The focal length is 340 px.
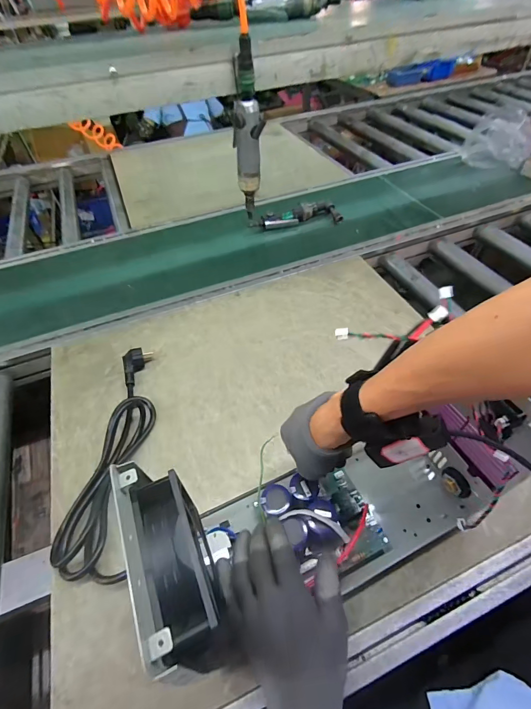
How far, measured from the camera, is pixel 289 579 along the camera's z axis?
0.323 meters

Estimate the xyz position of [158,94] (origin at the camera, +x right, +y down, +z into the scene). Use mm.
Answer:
(-156, -378, 499)

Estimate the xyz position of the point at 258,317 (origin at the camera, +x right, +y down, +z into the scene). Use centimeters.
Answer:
(-1.4, -7.5, 69.9)

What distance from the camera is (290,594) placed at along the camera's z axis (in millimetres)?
317

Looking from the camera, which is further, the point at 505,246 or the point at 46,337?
the point at 505,246

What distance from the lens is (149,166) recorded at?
121.9cm

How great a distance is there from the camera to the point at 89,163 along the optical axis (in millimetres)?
1385

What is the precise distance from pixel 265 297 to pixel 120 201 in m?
0.702

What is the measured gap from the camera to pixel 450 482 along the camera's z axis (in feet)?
1.428

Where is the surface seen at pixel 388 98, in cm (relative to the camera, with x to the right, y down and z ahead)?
(58.7, -122.0, 163.8)

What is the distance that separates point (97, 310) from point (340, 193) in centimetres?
73.7

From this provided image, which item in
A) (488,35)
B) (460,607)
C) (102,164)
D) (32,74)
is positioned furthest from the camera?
(102,164)

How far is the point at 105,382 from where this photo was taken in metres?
0.613

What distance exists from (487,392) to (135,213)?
1.069m

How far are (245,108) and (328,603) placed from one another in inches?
25.65

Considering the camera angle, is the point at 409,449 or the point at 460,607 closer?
the point at 409,449

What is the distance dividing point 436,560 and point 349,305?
0.463m

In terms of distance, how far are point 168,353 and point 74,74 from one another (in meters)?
0.426

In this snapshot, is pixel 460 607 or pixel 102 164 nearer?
pixel 460 607

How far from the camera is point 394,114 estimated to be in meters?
1.612

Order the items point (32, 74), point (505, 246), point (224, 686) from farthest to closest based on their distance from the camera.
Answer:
1. point (505, 246)
2. point (32, 74)
3. point (224, 686)

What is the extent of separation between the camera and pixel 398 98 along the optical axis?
5.367ft

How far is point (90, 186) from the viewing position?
2.235m
